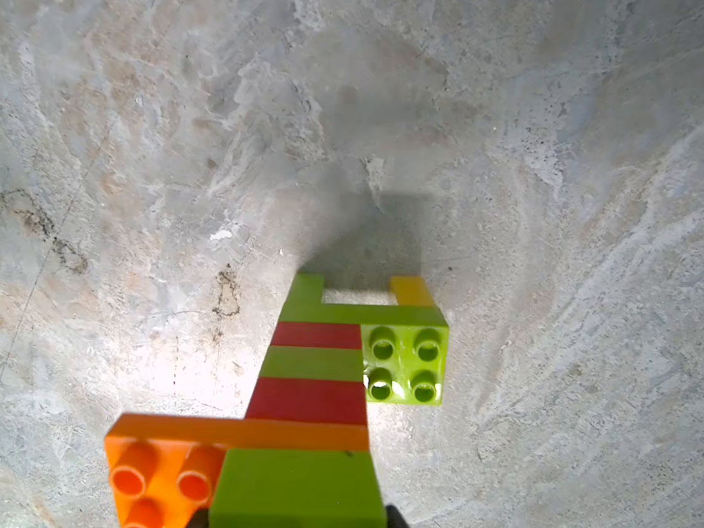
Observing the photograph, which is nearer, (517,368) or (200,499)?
(200,499)

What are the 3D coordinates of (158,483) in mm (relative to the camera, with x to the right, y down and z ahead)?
(-43, 46, 86)

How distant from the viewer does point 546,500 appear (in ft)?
0.836

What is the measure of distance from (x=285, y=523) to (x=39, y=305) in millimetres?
217

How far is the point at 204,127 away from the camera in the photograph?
0.196 metres

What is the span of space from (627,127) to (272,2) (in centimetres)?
16.6

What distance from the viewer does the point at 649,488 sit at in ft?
0.834

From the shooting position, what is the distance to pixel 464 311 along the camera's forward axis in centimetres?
22.6

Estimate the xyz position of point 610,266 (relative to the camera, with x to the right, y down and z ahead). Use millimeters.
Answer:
(123, 2, 227)

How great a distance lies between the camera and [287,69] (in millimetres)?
194

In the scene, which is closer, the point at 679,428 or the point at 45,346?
the point at 45,346

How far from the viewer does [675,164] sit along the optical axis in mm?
218

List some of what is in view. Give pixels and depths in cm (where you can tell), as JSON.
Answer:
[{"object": "orange head brick", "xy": [161, 484], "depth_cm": 8.6}, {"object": "topmost lime green brick", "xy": [296, 484]}]

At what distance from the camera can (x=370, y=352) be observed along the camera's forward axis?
162mm

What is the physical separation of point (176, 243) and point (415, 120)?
0.129 metres

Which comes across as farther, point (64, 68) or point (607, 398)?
point (607, 398)

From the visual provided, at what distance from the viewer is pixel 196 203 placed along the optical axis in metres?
0.203

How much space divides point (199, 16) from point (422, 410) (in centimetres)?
21.5
